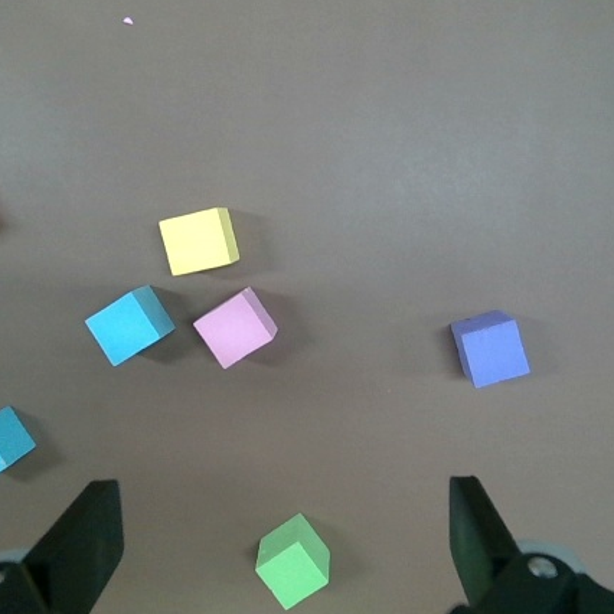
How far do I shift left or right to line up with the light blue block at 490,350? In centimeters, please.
It's 18.6 cm to the right.
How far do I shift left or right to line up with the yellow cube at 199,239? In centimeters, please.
It's 11.1 cm to the left.
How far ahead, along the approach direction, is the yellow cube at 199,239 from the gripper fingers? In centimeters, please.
About 41.5 cm along the axis.
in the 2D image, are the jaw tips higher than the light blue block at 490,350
No.
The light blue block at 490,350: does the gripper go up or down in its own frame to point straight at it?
It's down in the gripper's frame.
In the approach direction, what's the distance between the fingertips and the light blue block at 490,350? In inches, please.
It's 15.8 in.
